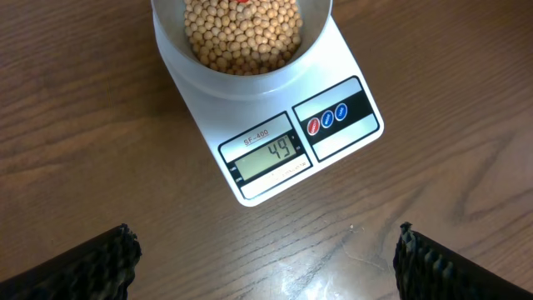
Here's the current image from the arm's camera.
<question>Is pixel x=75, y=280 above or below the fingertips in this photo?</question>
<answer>In the photo, pixel x=75, y=280 is below the fingertips.</answer>
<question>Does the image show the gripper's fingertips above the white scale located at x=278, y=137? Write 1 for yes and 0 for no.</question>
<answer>0.</answer>
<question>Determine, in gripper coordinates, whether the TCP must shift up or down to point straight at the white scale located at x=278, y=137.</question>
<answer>The gripper should go down.</answer>
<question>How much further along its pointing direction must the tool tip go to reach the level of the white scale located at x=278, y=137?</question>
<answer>Still 14.8cm.</answer>
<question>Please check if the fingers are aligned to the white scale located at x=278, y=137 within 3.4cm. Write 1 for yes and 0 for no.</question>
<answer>1</answer>
